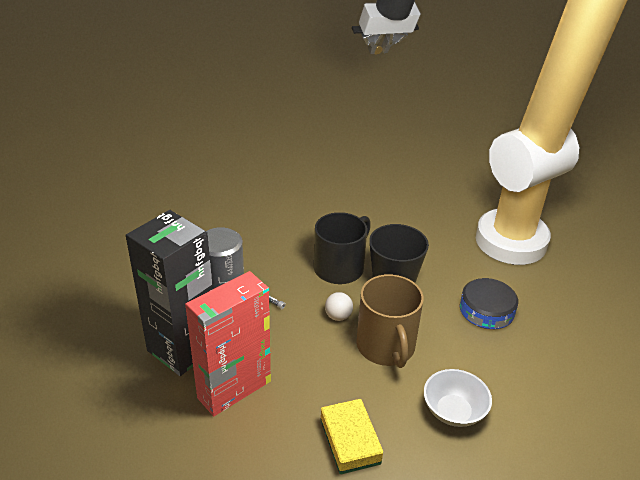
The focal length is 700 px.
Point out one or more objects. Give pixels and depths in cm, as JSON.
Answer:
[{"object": "mug", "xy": [386, 330], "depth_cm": 94.9}]

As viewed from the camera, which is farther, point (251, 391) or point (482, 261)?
point (482, 261)

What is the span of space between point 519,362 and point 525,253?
0.221m

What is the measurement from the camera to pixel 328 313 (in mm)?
1043

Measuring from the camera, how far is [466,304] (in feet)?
3.456

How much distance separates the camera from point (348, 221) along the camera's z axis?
1142mm

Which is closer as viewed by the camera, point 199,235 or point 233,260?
point 199,235

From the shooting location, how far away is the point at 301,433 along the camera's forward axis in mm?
900

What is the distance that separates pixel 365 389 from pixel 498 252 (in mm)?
366

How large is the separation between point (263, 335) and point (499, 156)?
483 mm

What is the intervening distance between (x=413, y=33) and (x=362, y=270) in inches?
40.56

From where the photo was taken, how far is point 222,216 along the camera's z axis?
1256mm

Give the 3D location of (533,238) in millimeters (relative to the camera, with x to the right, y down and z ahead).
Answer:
(361, -3, 1175)

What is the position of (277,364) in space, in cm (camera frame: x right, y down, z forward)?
(-6.0, 17.7, 98.9)

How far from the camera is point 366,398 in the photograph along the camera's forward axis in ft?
3.106

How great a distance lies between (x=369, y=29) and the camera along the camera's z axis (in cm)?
128.5

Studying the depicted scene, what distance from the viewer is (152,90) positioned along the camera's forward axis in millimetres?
1626

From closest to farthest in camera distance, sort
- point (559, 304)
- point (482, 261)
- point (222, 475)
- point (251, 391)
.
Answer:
point (222, 475), point (251, 391), point (559, 304), point (482, 261)
